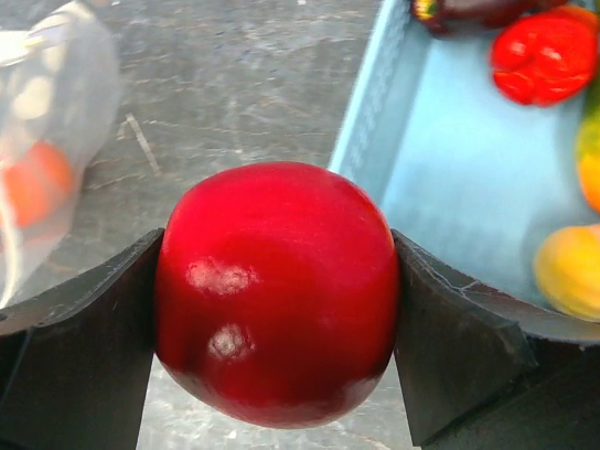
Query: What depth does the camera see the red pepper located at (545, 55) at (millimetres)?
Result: ~269 mm
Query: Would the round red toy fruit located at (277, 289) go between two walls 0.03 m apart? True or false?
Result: false
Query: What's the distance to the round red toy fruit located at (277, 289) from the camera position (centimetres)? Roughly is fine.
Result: ~10 cm
